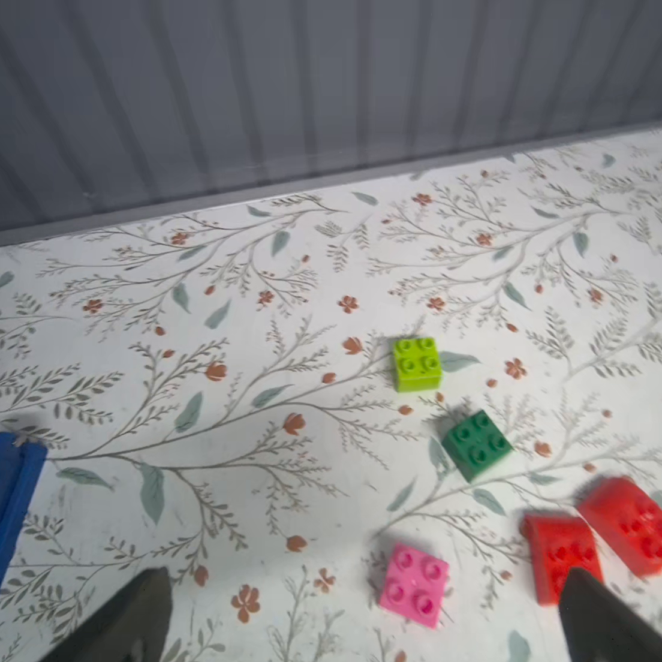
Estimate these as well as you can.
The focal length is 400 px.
Which item is farther from the fingertips of the robot's gripper, the lime green brick at 415,353 or the pink brick at 415,578? The lime green brick.
Moving the lime green brick at 415,353 toward the red lego brick at 622,513: is that a move to the left or to the right in this view? Right.
To get the red lego brick at 622,513 onto the lime green brick at 415,353, is the required image direction down or up? Up.
